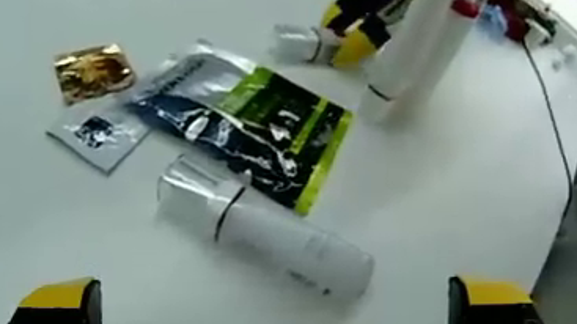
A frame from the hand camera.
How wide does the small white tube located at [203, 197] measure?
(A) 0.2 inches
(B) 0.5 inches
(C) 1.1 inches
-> C
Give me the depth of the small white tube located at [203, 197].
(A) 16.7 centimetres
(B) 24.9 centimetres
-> A
